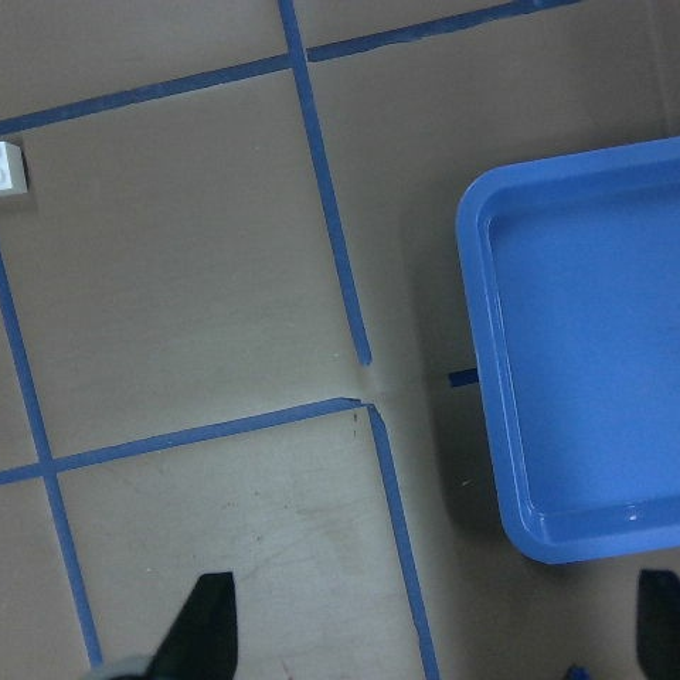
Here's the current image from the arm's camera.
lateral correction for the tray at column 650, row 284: right by 6.7 inches
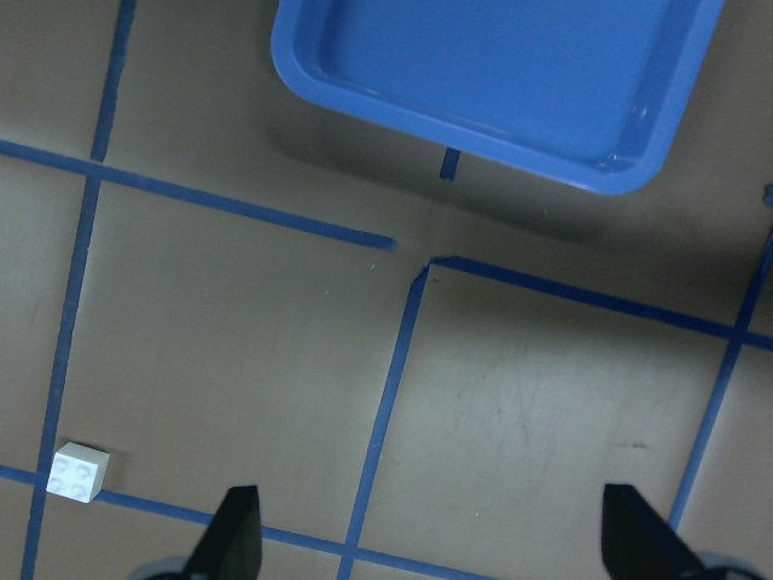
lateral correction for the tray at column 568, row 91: right by 4.4 inches
